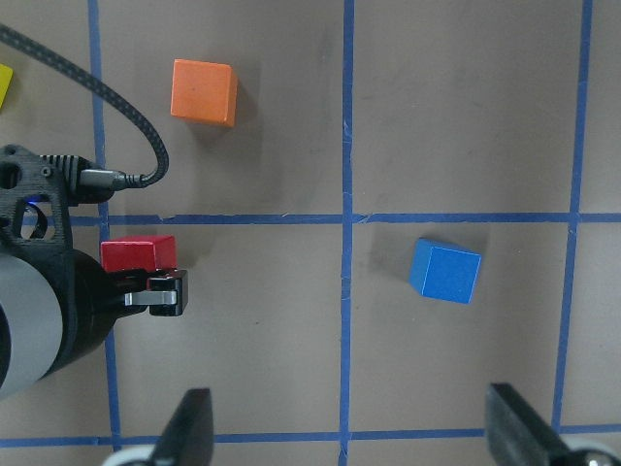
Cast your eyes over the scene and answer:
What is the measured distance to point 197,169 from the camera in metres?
0.45

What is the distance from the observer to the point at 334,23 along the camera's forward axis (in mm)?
435

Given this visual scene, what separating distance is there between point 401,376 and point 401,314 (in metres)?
0.07

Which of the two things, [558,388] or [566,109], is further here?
[558,388]

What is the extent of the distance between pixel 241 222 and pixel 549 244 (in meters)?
0.32

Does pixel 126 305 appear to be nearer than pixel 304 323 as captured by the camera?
Yes

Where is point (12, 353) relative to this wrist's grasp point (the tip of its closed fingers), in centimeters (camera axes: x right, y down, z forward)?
(-15.2, -0.1, 5.0)

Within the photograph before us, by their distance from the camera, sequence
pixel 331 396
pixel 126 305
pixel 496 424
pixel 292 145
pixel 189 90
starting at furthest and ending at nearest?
pixel 331 396 → pixel 292 145 → pixel 189 90 → pixel 126 305 → pixel 496 424

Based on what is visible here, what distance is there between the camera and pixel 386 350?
0.48 meters

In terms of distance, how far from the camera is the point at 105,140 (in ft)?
1.45

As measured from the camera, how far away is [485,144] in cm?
45.6

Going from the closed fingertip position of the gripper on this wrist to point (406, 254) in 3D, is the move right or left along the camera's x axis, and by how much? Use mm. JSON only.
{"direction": "right", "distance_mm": 85}

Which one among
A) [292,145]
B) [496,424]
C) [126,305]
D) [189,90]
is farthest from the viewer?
[292,145]

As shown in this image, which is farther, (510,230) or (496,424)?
(510,230)

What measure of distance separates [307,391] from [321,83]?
320mm

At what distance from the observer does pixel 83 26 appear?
42.7cm

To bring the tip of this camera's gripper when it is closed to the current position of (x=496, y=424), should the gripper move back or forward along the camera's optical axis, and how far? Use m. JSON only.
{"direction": "back", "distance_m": 0.024}

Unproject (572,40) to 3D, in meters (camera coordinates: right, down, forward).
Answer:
(0.259, -0.191, 0.445)

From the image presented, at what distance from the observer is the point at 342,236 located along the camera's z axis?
1.521ft

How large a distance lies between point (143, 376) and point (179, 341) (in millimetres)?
55

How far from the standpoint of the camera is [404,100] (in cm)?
44.7

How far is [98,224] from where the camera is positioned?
0.45 meters

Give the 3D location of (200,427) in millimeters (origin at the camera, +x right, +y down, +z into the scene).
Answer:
(-32, 56, 130)

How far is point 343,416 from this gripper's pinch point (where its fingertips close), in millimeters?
360

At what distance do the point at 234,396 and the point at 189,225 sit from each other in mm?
188

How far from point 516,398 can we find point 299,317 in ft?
1.16

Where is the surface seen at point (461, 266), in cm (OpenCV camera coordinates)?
(13.9, 3.1, 42.3)
